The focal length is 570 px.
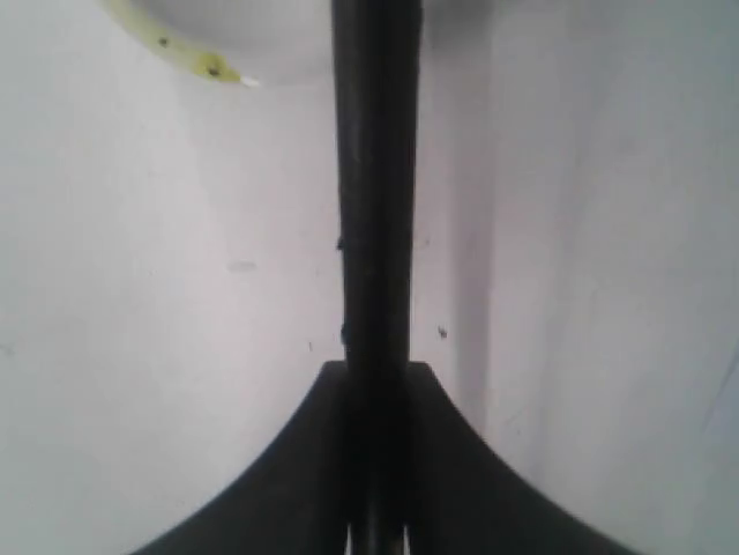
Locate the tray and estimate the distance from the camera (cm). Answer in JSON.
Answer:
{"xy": [198, 59], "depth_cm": 11.3}

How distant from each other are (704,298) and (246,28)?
0.15 m

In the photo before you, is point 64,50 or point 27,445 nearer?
point 64,50

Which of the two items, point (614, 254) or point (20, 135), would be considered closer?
point (20, 135)

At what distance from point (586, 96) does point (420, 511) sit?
0.10 m

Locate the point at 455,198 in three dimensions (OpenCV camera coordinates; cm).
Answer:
(2.2, -1.4, 14.6)

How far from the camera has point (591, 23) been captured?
12.3cm

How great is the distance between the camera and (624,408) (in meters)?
0.20

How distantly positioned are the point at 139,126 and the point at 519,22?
0.09 meters

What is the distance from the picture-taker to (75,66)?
12.4 cm

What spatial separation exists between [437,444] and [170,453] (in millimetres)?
150

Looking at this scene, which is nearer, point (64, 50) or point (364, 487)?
point (364, 487)

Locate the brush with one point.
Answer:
(375, 174)

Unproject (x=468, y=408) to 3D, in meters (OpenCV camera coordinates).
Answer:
(0.033, 0.053, 0.193)

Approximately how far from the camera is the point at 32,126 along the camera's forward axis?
13.2 cm

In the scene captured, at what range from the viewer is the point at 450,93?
13.1 cm

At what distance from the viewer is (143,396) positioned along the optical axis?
0.18 meters

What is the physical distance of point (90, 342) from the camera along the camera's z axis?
0.17 meters

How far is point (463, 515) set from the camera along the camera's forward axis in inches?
2.50
